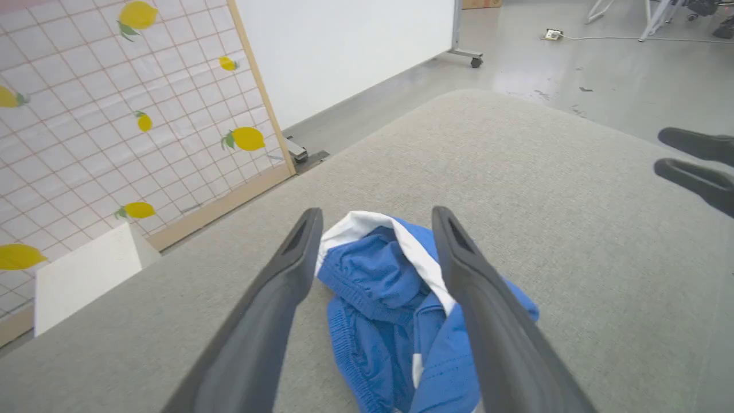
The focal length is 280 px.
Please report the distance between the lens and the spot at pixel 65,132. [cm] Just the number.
54.4
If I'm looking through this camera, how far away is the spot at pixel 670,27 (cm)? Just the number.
181.7
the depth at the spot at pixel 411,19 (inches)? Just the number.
50.6
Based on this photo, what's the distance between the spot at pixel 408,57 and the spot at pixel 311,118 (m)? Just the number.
0.599
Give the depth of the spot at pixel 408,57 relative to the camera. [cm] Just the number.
138.5
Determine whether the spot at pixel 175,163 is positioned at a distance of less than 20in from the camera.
no
